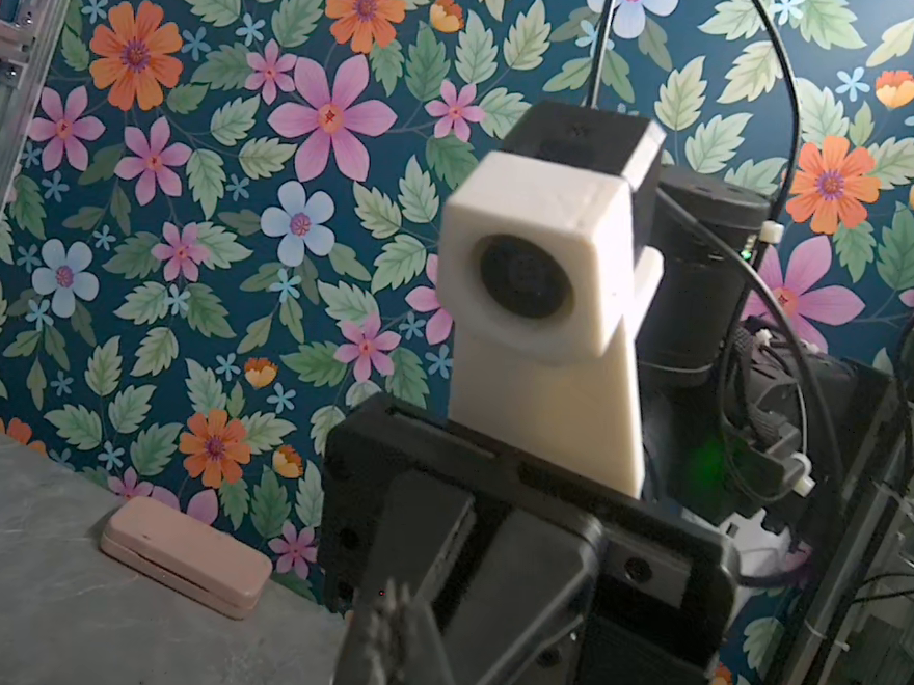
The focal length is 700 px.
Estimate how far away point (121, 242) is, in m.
0.836
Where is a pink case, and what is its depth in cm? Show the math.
Position in the image: (157, 540)
Endpoints: (111, 517), (261, 593)
Apparent span = √((261 - 111)² + (593 - 517)²) = 168 px
True span ≈ 16.5 cm
Depth = focal length · true span / apparent span = 700 · 16.5 / 168 = 68.8 cm
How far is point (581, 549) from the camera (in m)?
0.152
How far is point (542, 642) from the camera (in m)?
0.140
